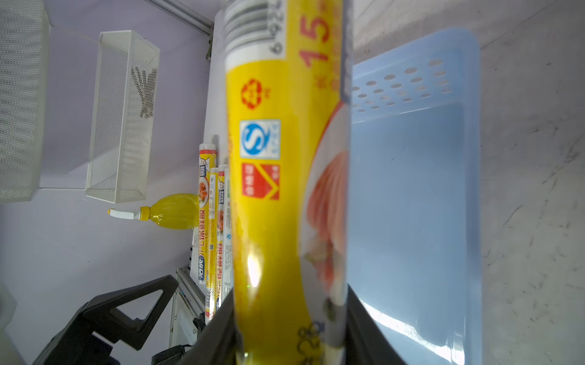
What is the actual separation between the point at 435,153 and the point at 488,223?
0.066m

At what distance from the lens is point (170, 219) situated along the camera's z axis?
19.44 inches

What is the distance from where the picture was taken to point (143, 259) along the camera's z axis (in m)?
0.593

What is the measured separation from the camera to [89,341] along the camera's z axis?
18.6 centimetres

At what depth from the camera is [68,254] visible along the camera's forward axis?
48.5 centimetres

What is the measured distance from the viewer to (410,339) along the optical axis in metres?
0.198

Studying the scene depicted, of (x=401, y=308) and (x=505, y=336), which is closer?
(x=505, y=336)

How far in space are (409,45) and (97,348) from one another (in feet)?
1.158

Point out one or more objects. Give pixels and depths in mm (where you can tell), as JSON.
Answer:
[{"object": "yellow roll", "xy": [278, 190]}, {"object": "light-blue basket", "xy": [411, 205], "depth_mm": 203}]

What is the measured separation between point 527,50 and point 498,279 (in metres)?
0.166

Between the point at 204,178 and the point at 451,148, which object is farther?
the point at 204,178

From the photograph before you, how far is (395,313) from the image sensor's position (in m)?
0.209

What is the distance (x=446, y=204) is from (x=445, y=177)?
2.3cm

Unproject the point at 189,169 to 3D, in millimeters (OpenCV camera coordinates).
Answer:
(-313, -26, 645)

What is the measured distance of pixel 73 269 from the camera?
49.6cm

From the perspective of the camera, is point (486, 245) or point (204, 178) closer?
point (486, 245)

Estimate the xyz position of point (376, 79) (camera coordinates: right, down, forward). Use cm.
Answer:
(7.1, -7.5, 16.6)

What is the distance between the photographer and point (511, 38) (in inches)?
6.37
